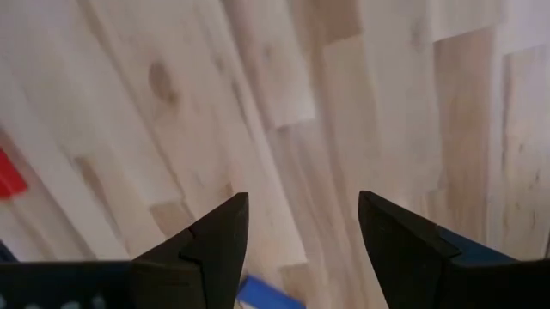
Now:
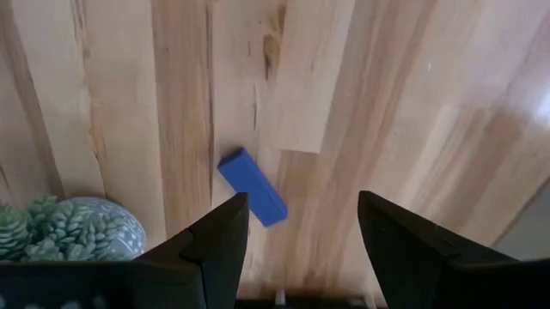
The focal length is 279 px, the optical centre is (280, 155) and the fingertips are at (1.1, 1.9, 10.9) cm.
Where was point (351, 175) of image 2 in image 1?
[344, 270]
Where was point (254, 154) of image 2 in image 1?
[261, 276]
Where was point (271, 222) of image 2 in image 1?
out of view
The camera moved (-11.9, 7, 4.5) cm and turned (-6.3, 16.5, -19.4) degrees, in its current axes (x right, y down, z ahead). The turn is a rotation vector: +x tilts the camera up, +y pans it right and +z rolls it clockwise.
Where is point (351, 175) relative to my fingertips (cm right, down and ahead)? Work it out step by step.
Match in image 1: (344, 270)
Lens distortion: small
With the camera's turn undone = (344, 270) rotated by (6.3, -16.5, 19.4) degrees = (228, 236)
Disparity in x = 228 − 351 = -123 px
Pixels from centre = 228 − 280 = -52 px
Depth = (focal length × move right − pixels from centre × move ahead) ÷ disparity = (279 × (-11.9) − (-52) × 4.5) ÷ (-123) = (-3320.1 − (-234)) ÷ (-123) = -3086.1 ÷ (-123) = 25.1 cm
Right of the camera = (x − centre x) × depth ÷ focal length = (351 − 280) × 25.1 ÷ 279 = 6.4 cm
Down from the camera = (y − centre y) × depth ÷ focal length = (175 − 155) × 25.1 ÷ 279 = 1.8 cm
Offset = (right, down, depth) − fingertips = (6.4, 1.8, 25.1) − (1.1, 1.9, 10.9) = (5.3, -0.1, 14.2) cm
Between the fingers? no
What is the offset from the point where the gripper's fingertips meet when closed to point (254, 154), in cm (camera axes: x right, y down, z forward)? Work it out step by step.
Match in image 1: (261, 276)
Lens distortion: small
With the camera's turn undone = (261, 276) rotated by (6.3, -16.5, 19.4) degrees = (143, 222)
Disparity in x = 143 − 254 = -111 px
Pixels from centre = 143 − 280 = -137 px
Depth = (focal length × move right − pixels from centre × move ahead) ÷ disparity = (279 × (-11.9) − (-137) × 4.5) ÷ (-111) = (-3320.1 − (-616.5)) ÷ (-111) = -2703.6 ÷ (-111) = 24.4 cm
Right of the camera = (x − centre x) × depth ÷ focal length = (254 − 280) × 24.4 ÷ 279 = -2.3 cm
Down from the camera = (y − centre y) × depth ÷ focal length = (154 − 155) × 24.4 ÷ 279 = -0.1 cm
Offset = (right, down, depth) − fingertips = (-2.3, -0.1, 24.4) − (1.1, 1.9, 10.9) = (-3.4, -2.0, 13.5) cm
Between the fingers? no
